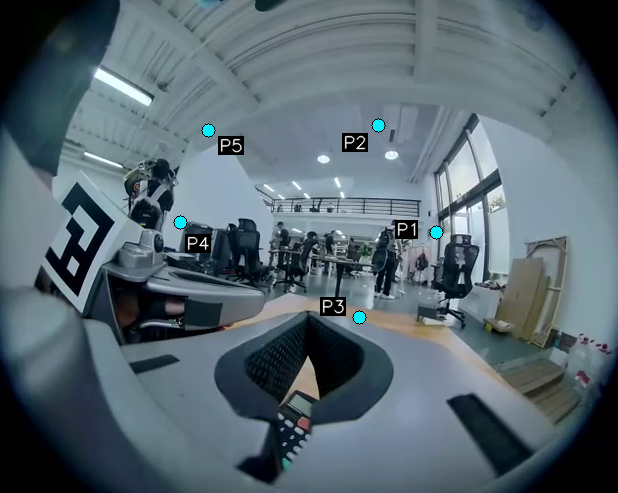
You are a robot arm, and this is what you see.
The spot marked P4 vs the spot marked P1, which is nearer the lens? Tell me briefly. The nearer one is the spot marked P4.
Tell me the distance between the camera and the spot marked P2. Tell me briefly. I'd say 3.59 metres.
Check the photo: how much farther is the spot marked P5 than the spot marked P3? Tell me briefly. Roughly 0.91 metres farther from the camera.
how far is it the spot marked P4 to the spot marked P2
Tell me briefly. approx 5.92 metres
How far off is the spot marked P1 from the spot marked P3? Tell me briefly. About 5.43 metres, straight-line.
